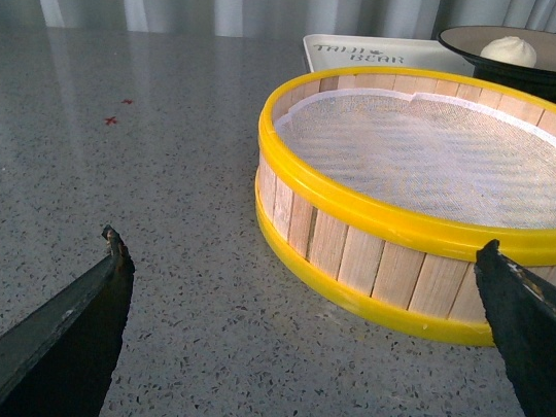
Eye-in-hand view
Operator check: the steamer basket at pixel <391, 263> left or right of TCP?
For the steamer basket at pixel <391, 263>, it's right.

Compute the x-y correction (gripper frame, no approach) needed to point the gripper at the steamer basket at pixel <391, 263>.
The gripper should go 5.0 centimetres to the right and 5.9 centimetres down.

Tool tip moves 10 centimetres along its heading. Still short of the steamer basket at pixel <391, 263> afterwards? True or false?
false

